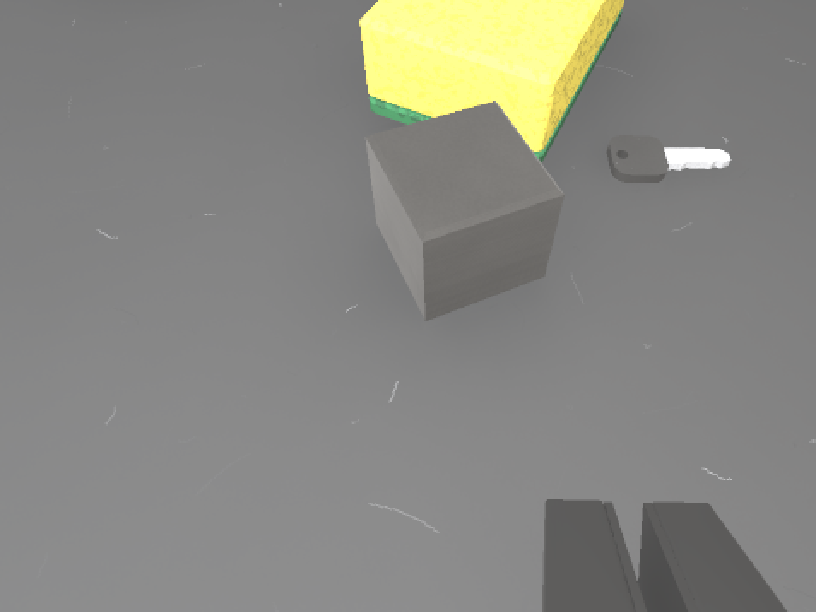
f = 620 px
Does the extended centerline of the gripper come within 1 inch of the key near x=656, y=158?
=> No.
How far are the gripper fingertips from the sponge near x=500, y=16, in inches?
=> 6.2 inches.
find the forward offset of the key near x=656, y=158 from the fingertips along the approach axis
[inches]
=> 4.7 inches.
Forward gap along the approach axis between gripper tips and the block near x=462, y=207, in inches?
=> 2.0 inches.
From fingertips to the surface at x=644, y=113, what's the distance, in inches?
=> 6.5 inches.
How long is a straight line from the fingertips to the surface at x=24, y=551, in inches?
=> 5.0 inches.
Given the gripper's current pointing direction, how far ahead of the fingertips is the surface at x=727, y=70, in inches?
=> 6.4 inches.
